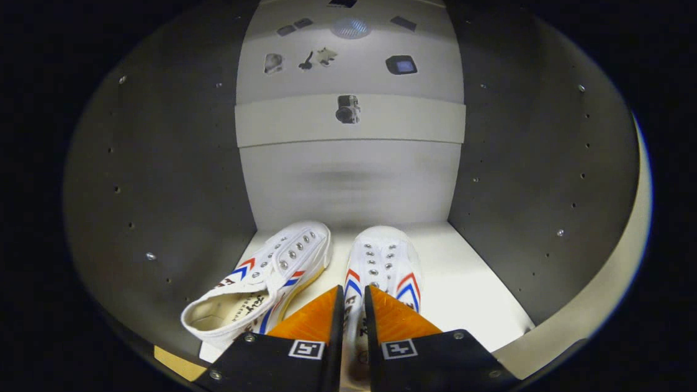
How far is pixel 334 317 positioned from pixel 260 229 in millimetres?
273

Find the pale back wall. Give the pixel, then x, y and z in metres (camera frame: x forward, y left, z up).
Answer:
(351,178), at (0.294, -0.004, 0.028)

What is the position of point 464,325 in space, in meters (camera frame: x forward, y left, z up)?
(0.140, -0.118, -0.152)

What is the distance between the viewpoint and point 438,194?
0.312 meters

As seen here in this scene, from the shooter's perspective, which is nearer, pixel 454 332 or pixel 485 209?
pixel 454 332

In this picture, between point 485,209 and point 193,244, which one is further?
point 485,209

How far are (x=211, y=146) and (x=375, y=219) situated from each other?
27.2 cm

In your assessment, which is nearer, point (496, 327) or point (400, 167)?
point (496, 327)

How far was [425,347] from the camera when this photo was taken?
0.056 metres

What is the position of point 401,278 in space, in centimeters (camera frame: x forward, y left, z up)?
(17.6, -5.0, -9.0)

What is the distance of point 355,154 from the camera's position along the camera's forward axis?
0.913 feet

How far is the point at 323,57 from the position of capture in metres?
0.220

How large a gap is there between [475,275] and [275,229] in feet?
1.044

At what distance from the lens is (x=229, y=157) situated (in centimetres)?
23.9

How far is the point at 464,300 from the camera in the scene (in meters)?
0.173

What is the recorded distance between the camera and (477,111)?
0.221m

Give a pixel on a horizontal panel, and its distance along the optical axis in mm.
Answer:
(289, 123), 254 mm

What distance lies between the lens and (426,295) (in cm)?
19.1

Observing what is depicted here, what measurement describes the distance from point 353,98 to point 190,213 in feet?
0.824

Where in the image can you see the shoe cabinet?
(171,178)
